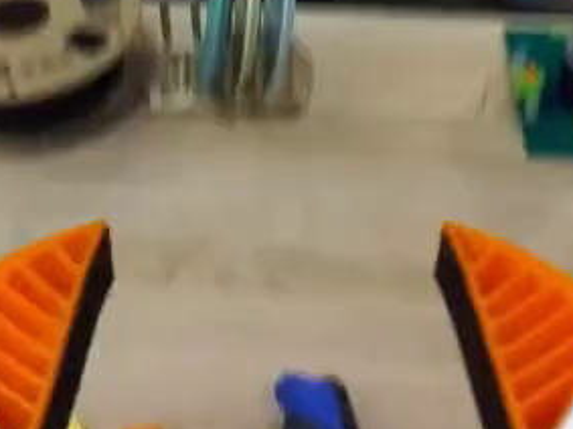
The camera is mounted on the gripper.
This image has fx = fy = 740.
Calculate the distance from the spot at (349, 120) to the spot at (75, 120). (Unit: cm) Answer in JSON. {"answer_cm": 22.3}
Which has the lower depth value, the spot at (304, 296) or the spot at (341, 59)? Answer in JSON. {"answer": "spot at (304, 296)"}
Tell me the distance between the camera and the spot at (75, 120). (Unit: cm) Answer in JSON. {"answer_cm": 59.2}
Estimate how far from the lens the spot at (349, 120) is. (Unit: cm) Answer in JSON. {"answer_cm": 61.0}
What distance is the spot at (377, 148) from the camera at, in cm? Answer in JSON. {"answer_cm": 59.2}
Estimate the camera's range to the spot at (444, 389). (Unit: cm) Answer in JSON. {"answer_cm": 47.3}
